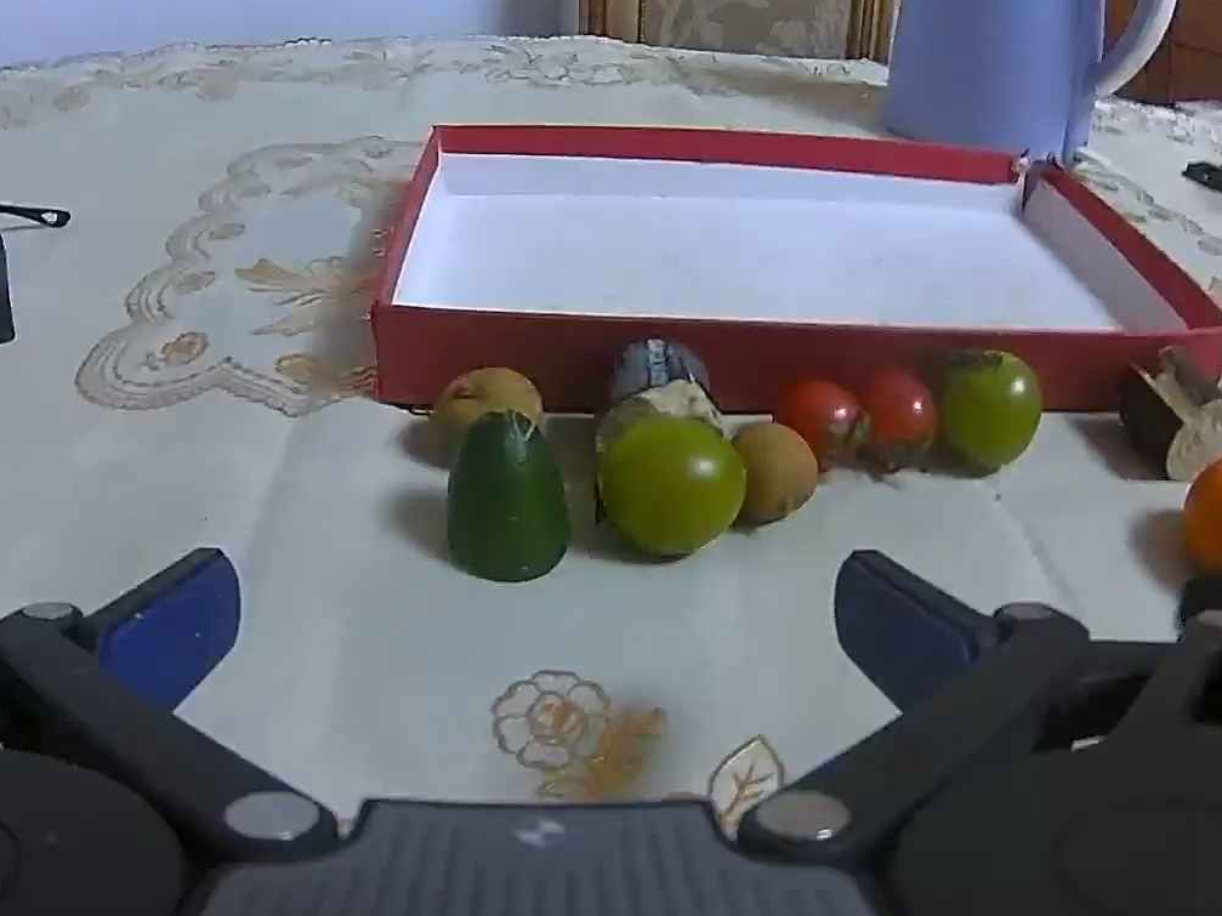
Q1. Let me know the depth of the blue kettle. In inches, please.
A1. Along the camera's viewing axis, the blue kettle is 19.6 inches out.

Q2. From where this photo was taken, how far away is the shallow red box (inches)?
A2. The shallow red box is at a depth of 14.8 inches.

Q3. width check, the green fruit @ (506, 513) vs 2 inches: is it wider
(Y/N)
A3. N

Q4. I want to know how far the green fruit @ (506, 513) is from the camera. In inches, please.
A4. In camera coordinates, the green fruit @ (506, 513) has a depth of 8.1 inches.

Q5. What size is the green fruit @ (506, 513) along its longest edge (inches)?
A5. Measured end to end, the green fruit @ (506, 513) is approximately 1.6 inches.

